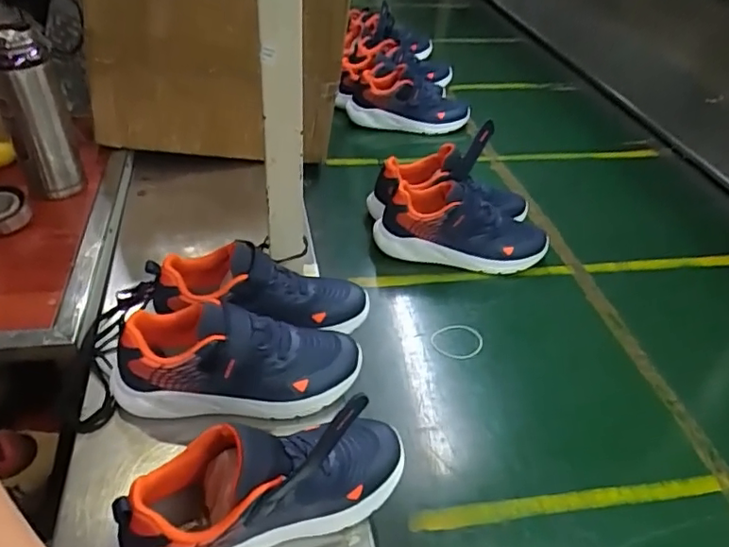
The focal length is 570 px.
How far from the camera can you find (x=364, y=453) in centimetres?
50.1

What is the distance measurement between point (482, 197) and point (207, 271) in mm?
414

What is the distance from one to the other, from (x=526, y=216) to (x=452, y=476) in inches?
19.06

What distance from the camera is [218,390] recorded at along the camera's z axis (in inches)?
21.69

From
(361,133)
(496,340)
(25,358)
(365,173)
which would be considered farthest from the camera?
(361,133)

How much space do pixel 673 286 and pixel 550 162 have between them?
318 millimetres

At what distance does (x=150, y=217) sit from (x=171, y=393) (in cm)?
48.6

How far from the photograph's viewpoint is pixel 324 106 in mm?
935

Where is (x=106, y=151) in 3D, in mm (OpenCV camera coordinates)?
(-426, -201, 943)

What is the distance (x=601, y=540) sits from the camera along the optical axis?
0.535 m

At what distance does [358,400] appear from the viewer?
39.8cm

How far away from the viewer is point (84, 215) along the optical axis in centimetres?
81.7

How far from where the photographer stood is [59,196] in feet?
2.753

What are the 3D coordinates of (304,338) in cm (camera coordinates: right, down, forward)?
(-6.3, 6.9, 59.9)

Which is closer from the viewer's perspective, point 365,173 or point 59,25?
point 365,173

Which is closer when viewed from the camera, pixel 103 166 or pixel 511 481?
pixel 511 481

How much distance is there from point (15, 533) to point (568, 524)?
0.465m

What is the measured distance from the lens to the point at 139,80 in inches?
40.74

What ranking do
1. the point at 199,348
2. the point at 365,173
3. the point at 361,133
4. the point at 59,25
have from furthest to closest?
the point at 59,25, the point at 361,133, the point at 365,173, the point at 199,348

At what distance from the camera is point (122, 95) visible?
42.86 inches

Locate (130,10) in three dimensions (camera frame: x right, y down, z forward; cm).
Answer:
(-36.5, -40.9, 89.8)

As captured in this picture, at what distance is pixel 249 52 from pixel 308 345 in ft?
1.661
